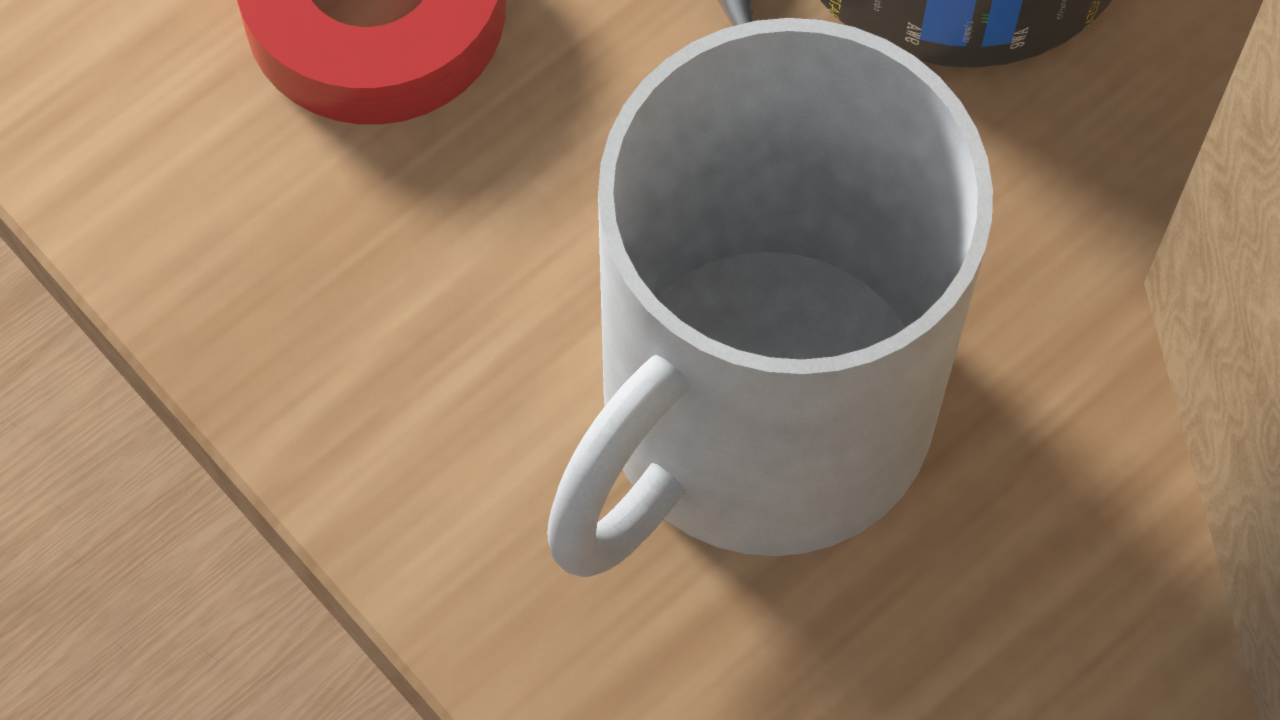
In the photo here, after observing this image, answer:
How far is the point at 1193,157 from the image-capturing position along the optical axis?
0.666 metres

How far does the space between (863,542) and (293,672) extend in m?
0.766

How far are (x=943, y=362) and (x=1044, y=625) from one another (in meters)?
0.088

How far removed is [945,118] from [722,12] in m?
0.142

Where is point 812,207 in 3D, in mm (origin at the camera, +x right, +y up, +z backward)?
(40, 35, -627)

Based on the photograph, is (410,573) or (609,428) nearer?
(609,428)

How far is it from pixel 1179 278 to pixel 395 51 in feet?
0.632

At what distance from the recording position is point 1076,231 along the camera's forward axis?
65.9cm

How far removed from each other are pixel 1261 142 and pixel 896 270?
0.108 m

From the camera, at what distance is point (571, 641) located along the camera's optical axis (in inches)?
24.39

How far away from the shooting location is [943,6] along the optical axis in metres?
0.644

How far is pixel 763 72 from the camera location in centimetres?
56.9

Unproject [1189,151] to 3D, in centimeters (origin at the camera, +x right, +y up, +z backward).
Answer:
(13.4, 5.1, -66.7)

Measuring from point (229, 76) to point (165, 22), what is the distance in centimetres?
2.3

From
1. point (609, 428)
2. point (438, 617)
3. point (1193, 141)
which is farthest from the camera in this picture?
point (1193, 141)

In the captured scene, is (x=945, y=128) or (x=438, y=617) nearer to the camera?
(x=945, y=128)

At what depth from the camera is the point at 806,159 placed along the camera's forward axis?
605 millimetres

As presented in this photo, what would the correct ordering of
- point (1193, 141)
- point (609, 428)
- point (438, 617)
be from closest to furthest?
point (609, 428)
point (438, 617)
point (1193, 141)

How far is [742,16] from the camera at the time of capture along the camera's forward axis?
2.195 ft

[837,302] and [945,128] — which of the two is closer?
[945,128]

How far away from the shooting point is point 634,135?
55.4cm

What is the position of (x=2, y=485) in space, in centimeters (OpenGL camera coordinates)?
(-32.4, -6.4, -138.9)

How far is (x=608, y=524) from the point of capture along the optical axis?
59.4 centimetres
